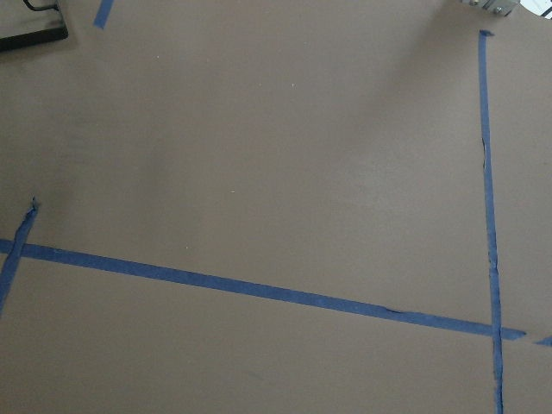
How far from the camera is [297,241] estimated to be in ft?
1.130

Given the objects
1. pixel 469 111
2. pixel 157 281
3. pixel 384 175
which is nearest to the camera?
pixel 157 281

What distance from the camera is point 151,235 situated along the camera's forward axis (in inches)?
12.57

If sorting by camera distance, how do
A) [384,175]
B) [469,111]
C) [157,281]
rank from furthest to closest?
1. [469,111]
2. [384,175]
3. [157,281]

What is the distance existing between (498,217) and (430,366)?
165 mm

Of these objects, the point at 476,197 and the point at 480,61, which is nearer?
the point at 476,197

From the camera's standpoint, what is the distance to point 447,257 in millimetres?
371

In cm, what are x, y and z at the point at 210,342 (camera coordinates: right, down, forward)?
(-5.0, 10.1, 30.5)

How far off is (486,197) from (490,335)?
0.436 ft

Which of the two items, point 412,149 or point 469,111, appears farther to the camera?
point 469,111

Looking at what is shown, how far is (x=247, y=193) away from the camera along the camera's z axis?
1.140 feet

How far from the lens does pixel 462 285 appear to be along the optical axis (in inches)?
14.41

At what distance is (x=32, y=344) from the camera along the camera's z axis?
0.279m

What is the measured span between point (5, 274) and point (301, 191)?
0.238m

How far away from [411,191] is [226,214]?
0.180m

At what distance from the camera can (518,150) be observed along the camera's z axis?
43.0 cm

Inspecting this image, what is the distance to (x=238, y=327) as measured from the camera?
0.312 m

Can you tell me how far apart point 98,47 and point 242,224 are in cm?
20.7

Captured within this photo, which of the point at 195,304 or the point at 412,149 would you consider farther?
the point at 412,149

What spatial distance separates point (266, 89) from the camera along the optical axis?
0.384 meters

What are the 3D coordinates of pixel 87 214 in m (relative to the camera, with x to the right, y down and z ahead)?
(-0.148, 0.004, 0.313)

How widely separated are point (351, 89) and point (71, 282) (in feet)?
1.010

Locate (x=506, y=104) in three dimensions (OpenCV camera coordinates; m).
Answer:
(0.257, -0.117, 0.447)
